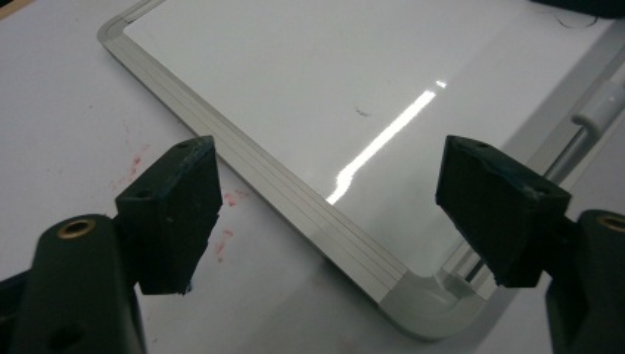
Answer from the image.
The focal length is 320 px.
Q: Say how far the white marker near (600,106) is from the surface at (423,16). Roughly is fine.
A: 13 cm
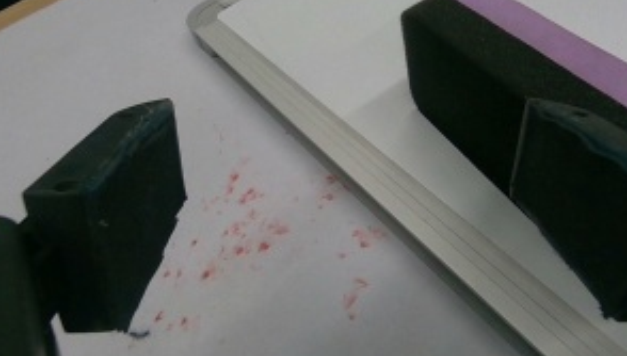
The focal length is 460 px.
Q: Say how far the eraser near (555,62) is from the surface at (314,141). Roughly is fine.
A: 10 cm
